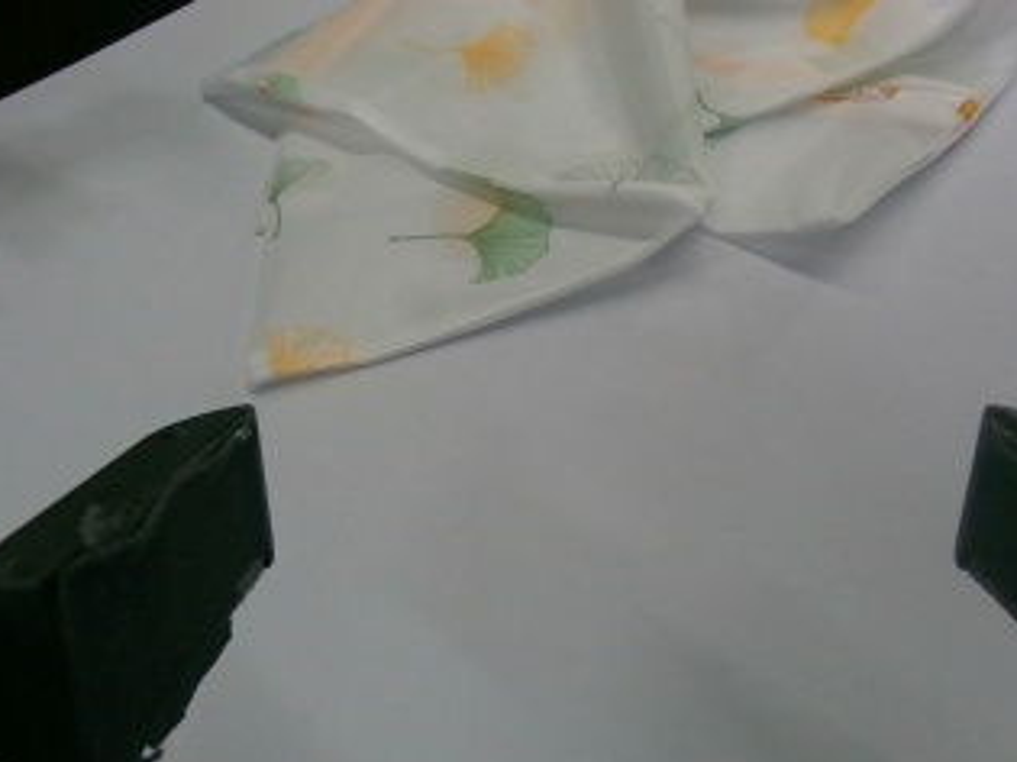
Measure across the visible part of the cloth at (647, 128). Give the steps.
Actual size ≈ 30.7 cm
Endpoints: (263, 200), (1016, 61)
Size in the image = √((1016 - 263)² + (200 - 61)²) = 766 px
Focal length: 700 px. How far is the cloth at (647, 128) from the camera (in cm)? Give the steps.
Depth = focal length × actual size / size in the image = 700 × 30.7 / 766 = 28.1 cm
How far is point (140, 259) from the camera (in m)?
0.30
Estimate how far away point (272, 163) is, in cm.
32.4
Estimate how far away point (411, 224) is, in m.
0.27
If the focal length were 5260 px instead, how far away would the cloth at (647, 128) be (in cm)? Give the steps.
Depth = focal length × actual size / size in the image = 5260 × 30.7 / 766 = 210.8 cm
